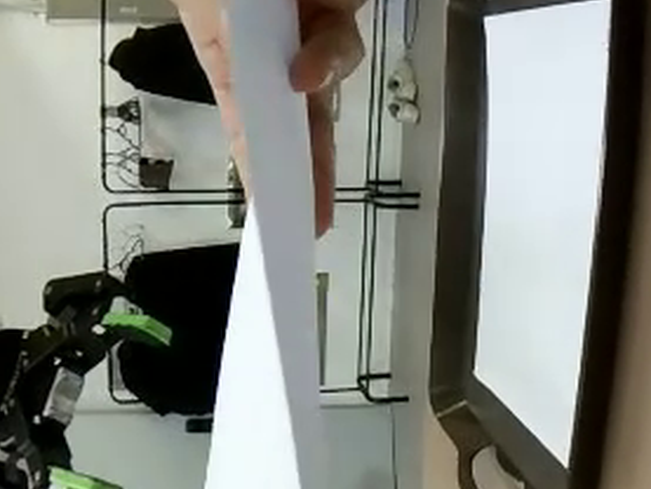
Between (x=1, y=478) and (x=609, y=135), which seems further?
(x=1, y=478)

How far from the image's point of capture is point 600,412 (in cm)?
47.9

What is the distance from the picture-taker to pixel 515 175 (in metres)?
0.620

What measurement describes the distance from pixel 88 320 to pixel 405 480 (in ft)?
14.232

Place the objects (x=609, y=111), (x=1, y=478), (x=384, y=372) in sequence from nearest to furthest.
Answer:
(x=609, y=111) < (x=1, y=478) < (x=384, y=372)

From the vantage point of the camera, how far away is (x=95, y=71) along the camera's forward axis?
4.054 meters

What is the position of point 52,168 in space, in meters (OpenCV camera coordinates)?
(-1.362, -0.387, 4.100)

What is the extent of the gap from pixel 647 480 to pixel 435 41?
3.715 metres

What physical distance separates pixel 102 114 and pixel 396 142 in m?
1.497

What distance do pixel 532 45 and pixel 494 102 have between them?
0.086 m

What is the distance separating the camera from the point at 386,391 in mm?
4724

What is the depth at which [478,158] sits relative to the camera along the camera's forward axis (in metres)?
0.701

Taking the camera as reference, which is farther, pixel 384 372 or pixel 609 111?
pixel 384 372

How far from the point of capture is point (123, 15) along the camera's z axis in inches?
157.89

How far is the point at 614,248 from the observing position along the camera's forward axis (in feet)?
1.492

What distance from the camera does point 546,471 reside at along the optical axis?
22.23 inches

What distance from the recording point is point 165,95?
150.51 inches

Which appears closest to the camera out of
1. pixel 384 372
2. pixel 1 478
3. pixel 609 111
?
pixel 609 111

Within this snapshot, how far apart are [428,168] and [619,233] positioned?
3659 millimetres

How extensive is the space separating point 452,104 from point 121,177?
3523 millimetres

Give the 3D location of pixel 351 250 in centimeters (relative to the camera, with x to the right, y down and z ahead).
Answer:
(13.9, 3.1, 457.9)

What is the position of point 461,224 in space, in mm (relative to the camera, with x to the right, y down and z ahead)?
(115, -17, 715)
